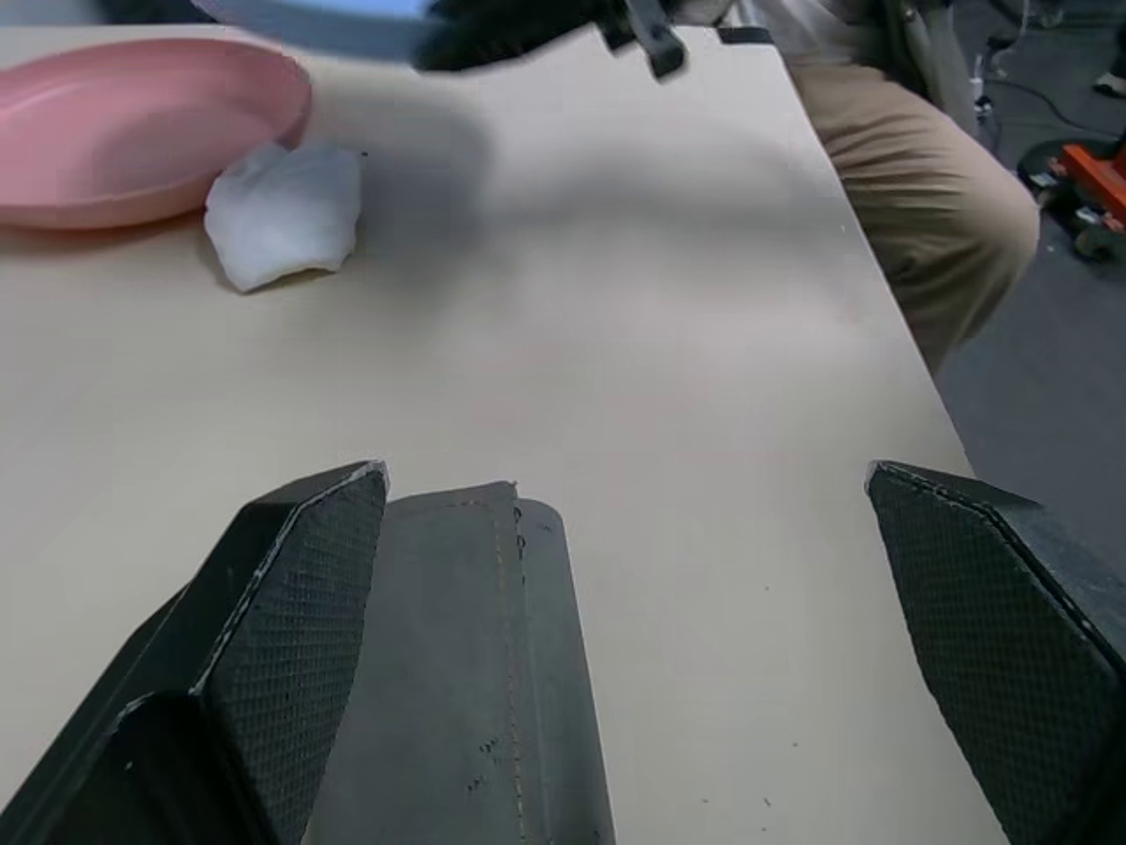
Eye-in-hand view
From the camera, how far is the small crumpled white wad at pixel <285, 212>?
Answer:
30.7 centimetres
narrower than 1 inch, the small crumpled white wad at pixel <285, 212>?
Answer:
no
